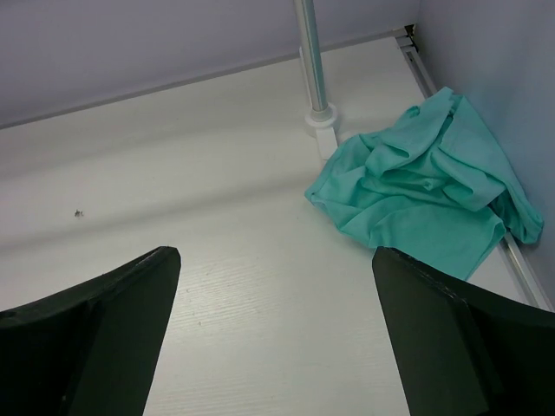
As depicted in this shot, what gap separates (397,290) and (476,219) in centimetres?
38.9

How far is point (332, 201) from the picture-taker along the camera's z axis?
454 mm

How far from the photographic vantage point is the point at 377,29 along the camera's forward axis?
0.671 metres

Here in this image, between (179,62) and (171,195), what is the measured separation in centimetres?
29.8

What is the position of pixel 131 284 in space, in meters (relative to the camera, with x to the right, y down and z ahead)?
(-0.044, 0.024, 0.104)

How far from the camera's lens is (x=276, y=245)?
1.604 ft

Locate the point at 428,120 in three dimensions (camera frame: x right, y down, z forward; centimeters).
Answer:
(20.9, -11.6, 45.9)

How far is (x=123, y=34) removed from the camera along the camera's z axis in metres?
0.622

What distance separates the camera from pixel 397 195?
1.530 feet

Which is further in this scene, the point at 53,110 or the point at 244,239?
the point at 53,110

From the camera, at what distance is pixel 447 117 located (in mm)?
470

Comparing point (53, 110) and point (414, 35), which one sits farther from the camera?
point (53, 110)

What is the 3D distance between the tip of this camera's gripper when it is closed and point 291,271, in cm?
32.5

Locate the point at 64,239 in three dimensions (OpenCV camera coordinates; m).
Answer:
(-0.348, 0.055, 0.562)

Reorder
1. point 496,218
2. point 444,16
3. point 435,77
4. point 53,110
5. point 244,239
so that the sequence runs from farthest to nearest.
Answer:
point 53,110 > point 435,77 > point 444,16 > point 244,239 > point 496,218

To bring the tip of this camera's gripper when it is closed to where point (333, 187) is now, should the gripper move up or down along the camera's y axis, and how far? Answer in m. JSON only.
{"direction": "up", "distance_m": 0.047}

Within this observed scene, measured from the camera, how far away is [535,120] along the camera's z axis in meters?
0.403

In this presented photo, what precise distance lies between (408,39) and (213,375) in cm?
67.2

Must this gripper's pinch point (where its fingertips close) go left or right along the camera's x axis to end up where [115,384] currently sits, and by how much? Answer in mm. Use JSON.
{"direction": "left", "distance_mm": 44}

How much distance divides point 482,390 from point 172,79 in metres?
0.758

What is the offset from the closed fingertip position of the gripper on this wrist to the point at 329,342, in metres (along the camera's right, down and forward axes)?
(0.068, 0.145, 0.267)

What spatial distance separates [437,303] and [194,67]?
712 millimetres

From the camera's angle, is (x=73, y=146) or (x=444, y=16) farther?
(x=73, y=146)

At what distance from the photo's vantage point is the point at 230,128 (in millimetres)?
611

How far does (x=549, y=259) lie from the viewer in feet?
1.339

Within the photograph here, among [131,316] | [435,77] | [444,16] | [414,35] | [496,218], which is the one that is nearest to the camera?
[131,316]

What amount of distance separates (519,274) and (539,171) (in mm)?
128
